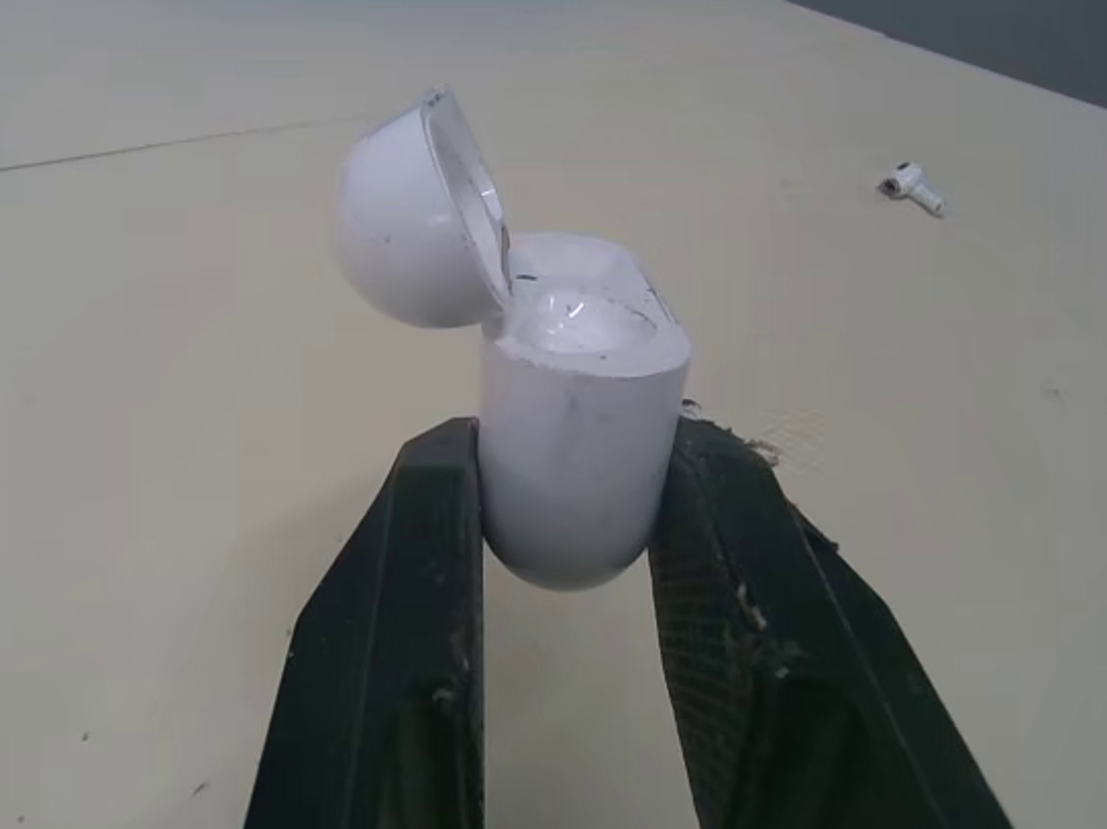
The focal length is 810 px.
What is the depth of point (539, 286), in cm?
7.9
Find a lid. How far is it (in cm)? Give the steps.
Location: (423, 233)
Opposite edges: (377, 131), (460, 324)
Span in the image = √((460 − 377)² + (324 − 131)²) = 210 px
Real span ≈ 2.0 cm
Distance = focal length × real span / span in the image = 810 × 2.0 / 210 = 7.7 cm
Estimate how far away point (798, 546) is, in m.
0.068
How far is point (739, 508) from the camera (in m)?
0.072
